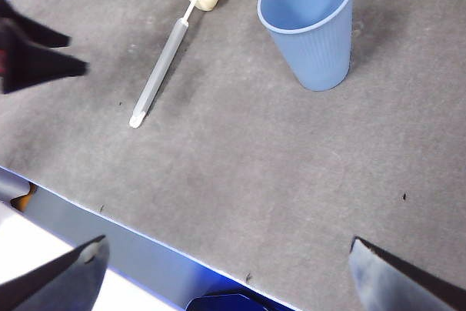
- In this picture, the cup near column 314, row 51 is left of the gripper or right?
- Confirmed: right.
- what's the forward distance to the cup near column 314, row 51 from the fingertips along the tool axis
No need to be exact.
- 8 in ahead.
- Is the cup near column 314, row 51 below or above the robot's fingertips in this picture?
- The cup near column 314, row 51 appears above the robot's fingertips in the picture.
